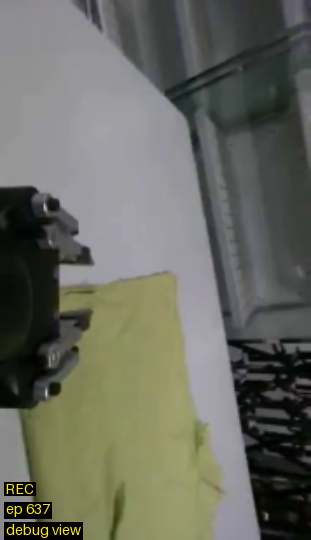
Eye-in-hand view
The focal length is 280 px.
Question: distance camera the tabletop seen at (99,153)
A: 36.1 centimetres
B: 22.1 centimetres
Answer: A

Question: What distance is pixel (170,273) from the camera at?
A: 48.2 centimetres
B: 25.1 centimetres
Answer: A

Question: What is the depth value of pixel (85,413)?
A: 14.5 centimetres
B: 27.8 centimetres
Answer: B

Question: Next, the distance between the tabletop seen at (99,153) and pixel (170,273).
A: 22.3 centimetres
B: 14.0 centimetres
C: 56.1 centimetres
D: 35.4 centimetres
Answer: A

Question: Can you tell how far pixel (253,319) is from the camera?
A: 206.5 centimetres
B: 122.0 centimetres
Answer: B

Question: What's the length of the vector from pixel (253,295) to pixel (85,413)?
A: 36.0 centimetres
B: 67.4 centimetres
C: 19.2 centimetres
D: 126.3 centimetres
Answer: D

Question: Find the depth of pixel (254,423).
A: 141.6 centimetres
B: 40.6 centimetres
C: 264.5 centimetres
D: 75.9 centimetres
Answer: A

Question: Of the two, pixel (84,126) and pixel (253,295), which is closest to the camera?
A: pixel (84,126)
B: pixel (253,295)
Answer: A

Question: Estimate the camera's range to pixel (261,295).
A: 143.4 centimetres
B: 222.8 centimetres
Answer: A

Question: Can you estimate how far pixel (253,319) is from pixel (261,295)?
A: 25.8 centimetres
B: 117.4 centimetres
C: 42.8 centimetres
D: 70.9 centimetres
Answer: A

